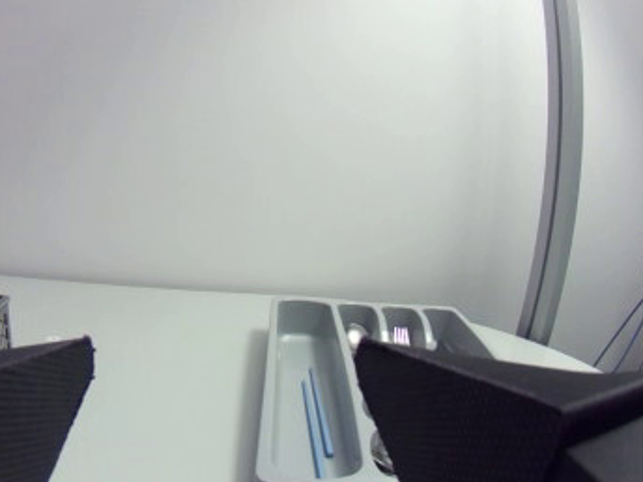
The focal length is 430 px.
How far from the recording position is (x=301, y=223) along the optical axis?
811 millimetres

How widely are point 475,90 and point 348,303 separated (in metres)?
0.548

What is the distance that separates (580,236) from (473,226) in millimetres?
324

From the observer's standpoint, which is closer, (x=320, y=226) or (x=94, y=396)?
(x=94, y=396)

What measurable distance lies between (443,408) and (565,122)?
0.715m

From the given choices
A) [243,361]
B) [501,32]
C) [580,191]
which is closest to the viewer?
[243,361]

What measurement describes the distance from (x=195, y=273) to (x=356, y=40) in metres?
0.550

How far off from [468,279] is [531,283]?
210 millimetres

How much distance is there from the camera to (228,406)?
41.7 centimetres

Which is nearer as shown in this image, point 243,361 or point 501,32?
point 243,361

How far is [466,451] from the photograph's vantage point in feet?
0.233

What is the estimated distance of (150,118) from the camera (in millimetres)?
707

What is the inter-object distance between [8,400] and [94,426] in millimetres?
341

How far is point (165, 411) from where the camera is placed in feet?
1.257

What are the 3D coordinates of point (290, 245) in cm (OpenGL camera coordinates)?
(-5.9, -0.9, -81.6)

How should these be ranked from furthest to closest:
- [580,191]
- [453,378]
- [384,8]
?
[580,191], [384,8], [453,378]

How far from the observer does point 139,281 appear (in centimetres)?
76.7

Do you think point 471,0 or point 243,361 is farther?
point 471,0

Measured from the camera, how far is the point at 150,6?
658 mm

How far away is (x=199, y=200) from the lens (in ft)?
2.491

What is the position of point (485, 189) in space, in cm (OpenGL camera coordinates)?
(36.2, 10.9, -87.9)

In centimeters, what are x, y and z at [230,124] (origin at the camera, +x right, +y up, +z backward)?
(-16.0, 21.4, -74.2)

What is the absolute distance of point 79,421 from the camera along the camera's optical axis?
0.332 meters
